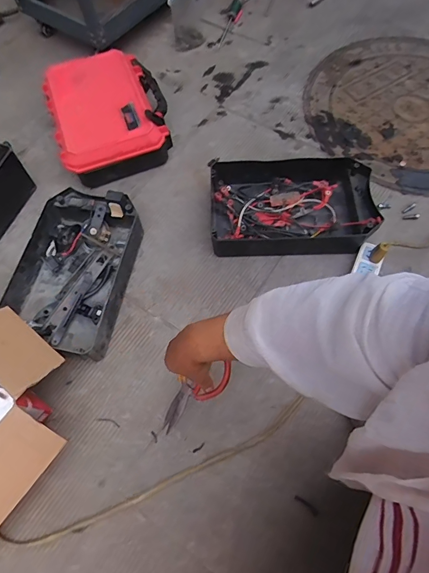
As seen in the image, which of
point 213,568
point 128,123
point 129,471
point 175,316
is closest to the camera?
point 213,568

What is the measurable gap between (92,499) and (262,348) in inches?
18.84

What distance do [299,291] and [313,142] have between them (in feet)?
2.435

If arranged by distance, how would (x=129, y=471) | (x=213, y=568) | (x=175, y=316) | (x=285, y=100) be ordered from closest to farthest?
1. (x=213, y=568)
2. (x=129, y=471)
3. (x=175, y=316)
4. (x=285, y=100)

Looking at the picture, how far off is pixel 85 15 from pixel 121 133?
440mm

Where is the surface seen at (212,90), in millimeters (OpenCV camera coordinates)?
(-5, -575, 1105)

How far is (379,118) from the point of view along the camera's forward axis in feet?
3.478

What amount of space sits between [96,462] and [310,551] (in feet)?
1.297

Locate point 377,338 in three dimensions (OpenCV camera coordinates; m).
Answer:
(0.131, 0.041, 0.306)

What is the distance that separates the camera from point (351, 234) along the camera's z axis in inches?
31.54

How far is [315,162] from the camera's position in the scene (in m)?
0.885

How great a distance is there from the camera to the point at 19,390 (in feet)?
2.069

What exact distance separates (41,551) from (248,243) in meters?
0.656

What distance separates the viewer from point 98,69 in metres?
0.998

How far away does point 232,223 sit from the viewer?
2.862 feet

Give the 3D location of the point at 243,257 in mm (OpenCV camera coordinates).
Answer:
(65, -64, 845)

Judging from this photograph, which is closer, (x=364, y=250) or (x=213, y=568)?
(x=213, y=568)

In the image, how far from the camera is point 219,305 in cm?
81.4

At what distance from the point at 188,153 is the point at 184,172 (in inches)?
2.61

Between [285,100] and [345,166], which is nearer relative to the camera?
[345,166]

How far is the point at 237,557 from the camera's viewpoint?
24.76 inches

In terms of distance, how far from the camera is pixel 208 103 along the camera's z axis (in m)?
1.087

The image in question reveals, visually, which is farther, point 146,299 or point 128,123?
point 128,123
